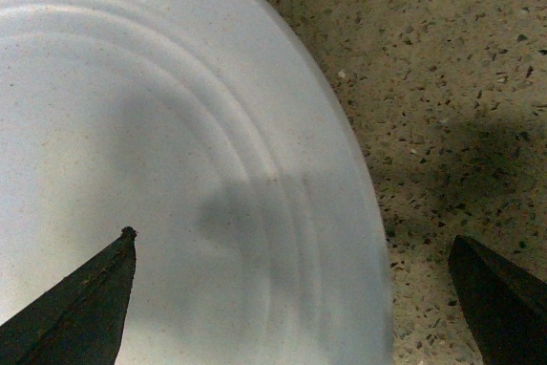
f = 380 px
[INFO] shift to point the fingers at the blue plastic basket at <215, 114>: No blue plastic basket in this image.
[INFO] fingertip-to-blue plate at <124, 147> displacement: Left by 4.9 cm, then up by 1.4 cm, then forward by 2.9 cm.
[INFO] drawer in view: No.
